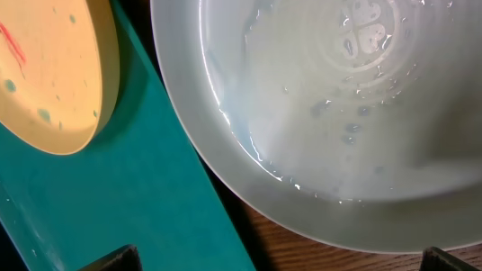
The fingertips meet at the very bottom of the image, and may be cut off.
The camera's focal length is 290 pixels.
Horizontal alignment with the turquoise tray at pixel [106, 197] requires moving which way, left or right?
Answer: left
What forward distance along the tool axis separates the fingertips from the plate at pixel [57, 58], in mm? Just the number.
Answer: 138
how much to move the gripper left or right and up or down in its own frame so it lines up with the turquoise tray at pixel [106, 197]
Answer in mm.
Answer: left 140 / down 58
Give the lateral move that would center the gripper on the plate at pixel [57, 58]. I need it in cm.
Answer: left 15.5
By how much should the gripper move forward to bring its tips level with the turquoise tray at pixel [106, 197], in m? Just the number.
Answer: 0.127
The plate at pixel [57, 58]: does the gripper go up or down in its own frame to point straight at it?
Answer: up
